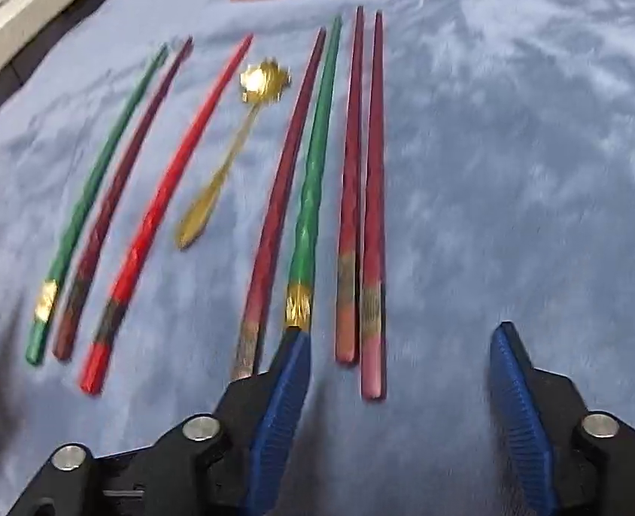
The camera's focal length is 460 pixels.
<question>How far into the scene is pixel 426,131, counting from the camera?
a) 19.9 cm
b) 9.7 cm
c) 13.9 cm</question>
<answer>a</answer>
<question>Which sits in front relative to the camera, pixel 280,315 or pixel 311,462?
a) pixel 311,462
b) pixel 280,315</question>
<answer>a</answer>
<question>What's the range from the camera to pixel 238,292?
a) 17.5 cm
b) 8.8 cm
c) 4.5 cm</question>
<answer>a</answer>
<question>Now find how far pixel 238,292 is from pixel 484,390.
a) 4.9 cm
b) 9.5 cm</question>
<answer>b</answer>
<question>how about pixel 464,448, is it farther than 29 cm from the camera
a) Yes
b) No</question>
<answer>b</answer>
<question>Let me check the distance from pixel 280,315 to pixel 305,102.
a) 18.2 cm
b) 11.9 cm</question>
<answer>b</answer>
